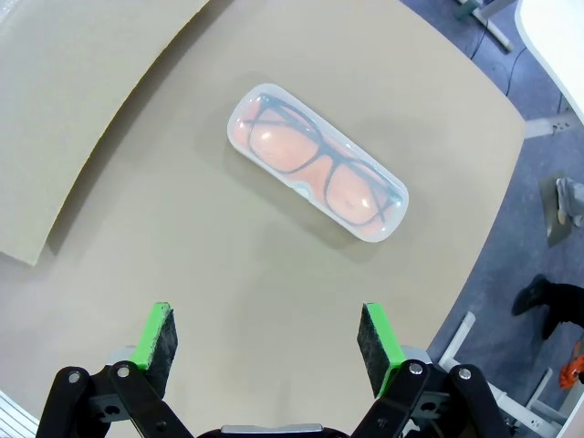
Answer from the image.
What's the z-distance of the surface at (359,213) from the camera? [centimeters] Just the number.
28.4
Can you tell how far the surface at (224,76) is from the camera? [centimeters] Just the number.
25.9
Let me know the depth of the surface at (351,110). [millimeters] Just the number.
280
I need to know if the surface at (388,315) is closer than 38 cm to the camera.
Yes
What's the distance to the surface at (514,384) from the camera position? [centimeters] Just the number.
126.0
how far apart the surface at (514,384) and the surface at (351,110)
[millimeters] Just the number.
1708
